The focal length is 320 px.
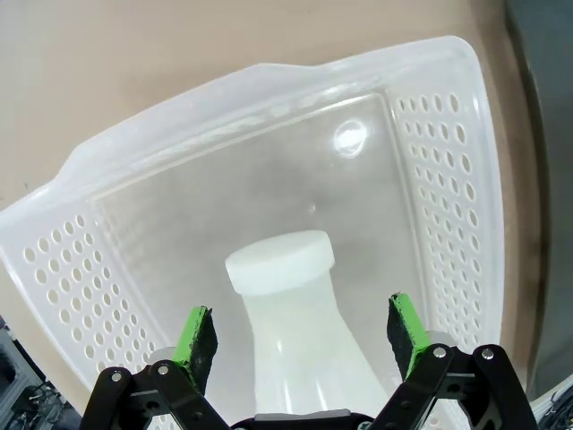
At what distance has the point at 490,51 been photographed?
0.494ft

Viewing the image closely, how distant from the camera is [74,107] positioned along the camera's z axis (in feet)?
0.519

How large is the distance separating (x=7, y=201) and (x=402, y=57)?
10.21 inches

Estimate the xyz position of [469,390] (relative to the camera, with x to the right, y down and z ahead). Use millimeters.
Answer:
(62, 57, 86)

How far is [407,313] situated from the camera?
0.120m

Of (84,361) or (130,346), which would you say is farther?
(130,346)

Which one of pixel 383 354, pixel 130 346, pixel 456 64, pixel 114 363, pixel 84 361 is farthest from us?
pixel 383 354

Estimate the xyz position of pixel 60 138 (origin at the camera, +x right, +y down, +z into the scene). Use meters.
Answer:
(-0.139, -0.050, 0.164)

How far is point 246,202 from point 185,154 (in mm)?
42

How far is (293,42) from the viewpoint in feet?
0.498

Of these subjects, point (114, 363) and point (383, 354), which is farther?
point (383, 354)

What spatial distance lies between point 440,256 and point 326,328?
78mm

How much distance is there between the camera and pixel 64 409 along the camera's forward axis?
134.6cm

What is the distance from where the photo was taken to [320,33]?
0.150 m

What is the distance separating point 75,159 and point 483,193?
0.147 m

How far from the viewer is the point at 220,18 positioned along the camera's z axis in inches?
5.75

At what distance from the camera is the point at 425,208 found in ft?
0.555

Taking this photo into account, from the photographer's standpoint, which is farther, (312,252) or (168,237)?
(168,237)

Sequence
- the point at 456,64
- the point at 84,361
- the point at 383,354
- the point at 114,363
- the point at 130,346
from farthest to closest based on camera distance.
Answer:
1. the point at 383,354
2. the point at 130,346
3. the point at 114,363
4. the point at 84,361
5. the point at 456,64

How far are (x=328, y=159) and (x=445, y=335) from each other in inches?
4.20

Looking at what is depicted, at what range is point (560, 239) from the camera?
0.625 ft

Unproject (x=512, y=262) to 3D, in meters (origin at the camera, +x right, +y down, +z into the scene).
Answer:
(0.170, 0.032, 0.199)

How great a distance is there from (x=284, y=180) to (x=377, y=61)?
0.096 metres
